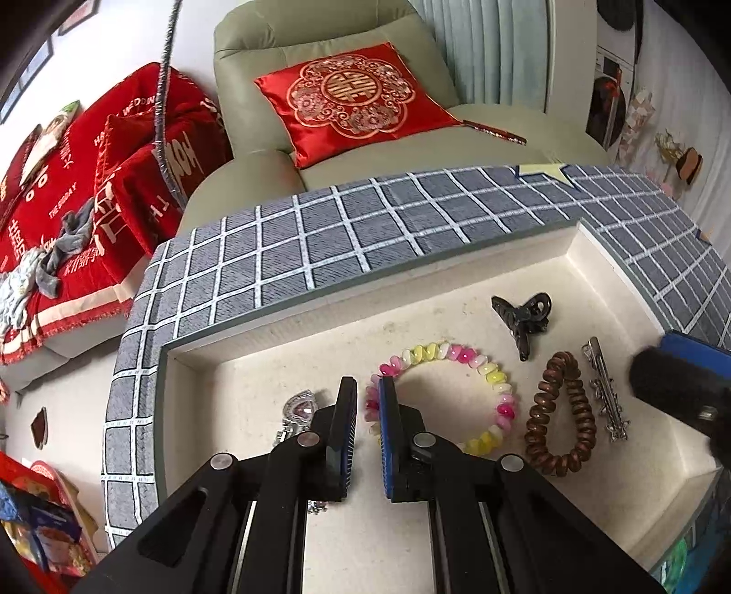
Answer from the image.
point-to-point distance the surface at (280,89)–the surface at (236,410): 75.0 cm
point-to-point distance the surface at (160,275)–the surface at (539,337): 32.4 cm
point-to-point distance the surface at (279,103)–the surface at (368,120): 24.4 cm
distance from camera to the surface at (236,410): 14.0 cm
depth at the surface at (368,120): 53.0 cm
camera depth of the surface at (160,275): 22.6 cm
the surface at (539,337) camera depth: 14.2 cm
